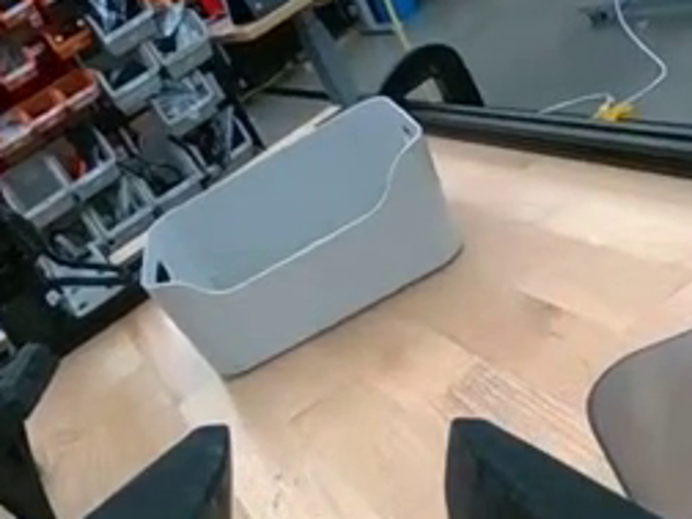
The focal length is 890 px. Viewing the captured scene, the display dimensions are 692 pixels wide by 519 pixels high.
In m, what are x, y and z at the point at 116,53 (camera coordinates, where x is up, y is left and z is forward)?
(0.530, 0.595, 2.275)

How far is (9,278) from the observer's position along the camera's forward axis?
0.710m

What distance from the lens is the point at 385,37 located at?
443.4cm

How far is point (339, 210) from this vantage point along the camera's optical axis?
0.659 m

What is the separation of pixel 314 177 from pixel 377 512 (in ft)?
1.015

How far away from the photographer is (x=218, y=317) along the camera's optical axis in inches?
21.10

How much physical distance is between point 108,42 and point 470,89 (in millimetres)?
1619

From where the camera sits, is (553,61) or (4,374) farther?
(553,61)

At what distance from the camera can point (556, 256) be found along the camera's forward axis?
508 millimetres

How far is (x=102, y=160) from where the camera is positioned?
2.341 meters

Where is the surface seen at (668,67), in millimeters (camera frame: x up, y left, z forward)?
(571, -953, 2807)

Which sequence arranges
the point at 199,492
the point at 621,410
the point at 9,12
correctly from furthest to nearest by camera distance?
1. the point at 9,12
2. the point at 621,410
3. the point at 199,492

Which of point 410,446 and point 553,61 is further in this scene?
point 553,61

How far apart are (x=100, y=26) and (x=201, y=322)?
1.907 metres

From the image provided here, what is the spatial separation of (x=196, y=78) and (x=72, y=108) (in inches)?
13.16

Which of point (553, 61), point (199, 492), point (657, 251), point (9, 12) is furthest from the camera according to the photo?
point (553, 61)

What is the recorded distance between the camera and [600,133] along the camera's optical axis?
575 mm

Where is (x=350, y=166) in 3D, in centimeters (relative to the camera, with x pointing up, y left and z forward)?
(6.6, -0.1, 65.0)

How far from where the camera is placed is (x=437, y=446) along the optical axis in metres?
0.414

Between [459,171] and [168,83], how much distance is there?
175.8 cm

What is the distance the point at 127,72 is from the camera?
2.326 metres

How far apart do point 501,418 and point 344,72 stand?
2.452 metres

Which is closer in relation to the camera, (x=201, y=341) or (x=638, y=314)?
(x=638, y=314)
